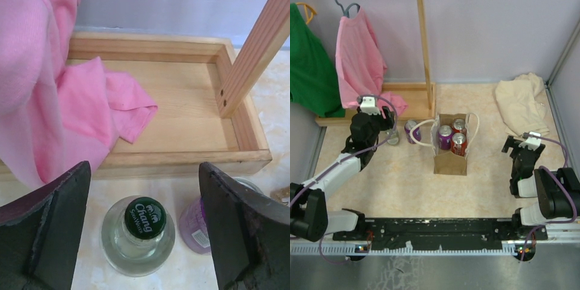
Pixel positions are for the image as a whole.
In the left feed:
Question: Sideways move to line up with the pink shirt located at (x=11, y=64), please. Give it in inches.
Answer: 1.8 inches to the left.

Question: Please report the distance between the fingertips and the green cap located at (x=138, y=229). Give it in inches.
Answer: Approximately 1.5 inches.

